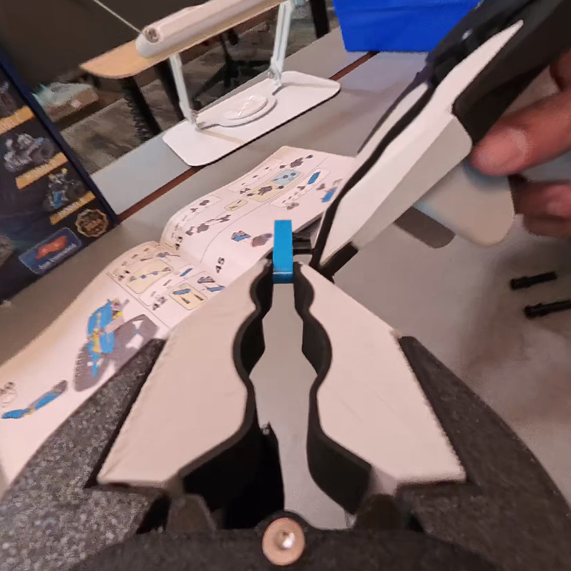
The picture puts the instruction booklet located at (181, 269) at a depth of 31 centimeters.
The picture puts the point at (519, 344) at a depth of 19 centimeters.
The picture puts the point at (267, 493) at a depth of 18 centimeters.
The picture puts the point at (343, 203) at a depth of 14 centimeters.
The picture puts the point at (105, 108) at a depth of 346 centimeters.
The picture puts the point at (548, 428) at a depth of 16 centimeters.
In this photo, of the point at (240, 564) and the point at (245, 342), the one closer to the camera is the point at (240, 564).
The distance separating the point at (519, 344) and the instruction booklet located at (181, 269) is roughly 24 centimeters.
